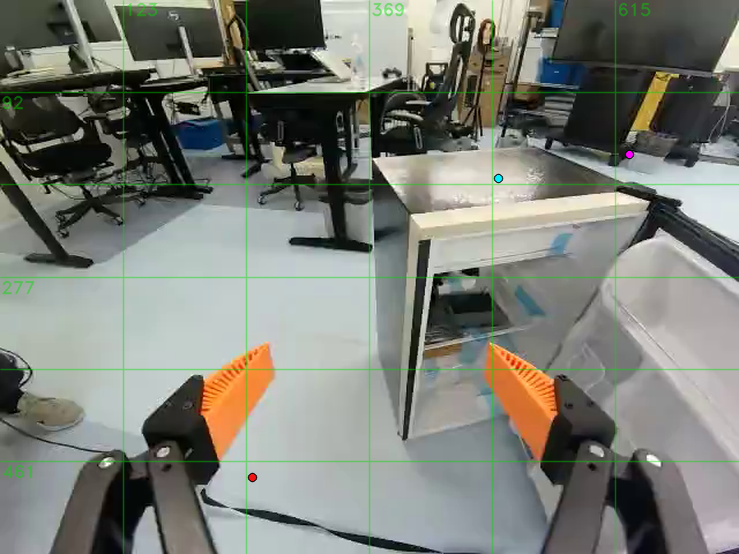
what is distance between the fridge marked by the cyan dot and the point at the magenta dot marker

About 384.2 centimeters

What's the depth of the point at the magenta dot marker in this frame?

About 307.6 centimeters

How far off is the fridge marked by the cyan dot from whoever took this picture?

About 56.6 centimeters

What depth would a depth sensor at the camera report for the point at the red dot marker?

About 84.1 centimeters

